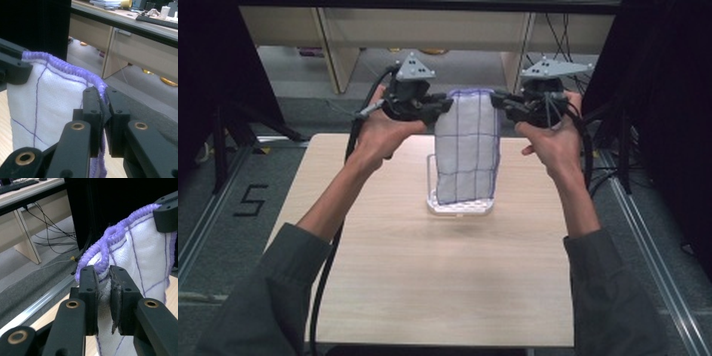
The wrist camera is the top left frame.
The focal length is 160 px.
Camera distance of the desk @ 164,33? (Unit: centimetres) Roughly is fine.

Depth: 92 cm.

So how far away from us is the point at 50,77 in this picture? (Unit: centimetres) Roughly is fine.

About 14 cm.

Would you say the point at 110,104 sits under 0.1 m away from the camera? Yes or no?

Yes.

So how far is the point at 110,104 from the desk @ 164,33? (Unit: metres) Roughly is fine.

0.99 m or so.

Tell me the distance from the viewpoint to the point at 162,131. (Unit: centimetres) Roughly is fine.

The point at 162,131 sits about 136 cm away.

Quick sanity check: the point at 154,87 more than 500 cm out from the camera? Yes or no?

No.

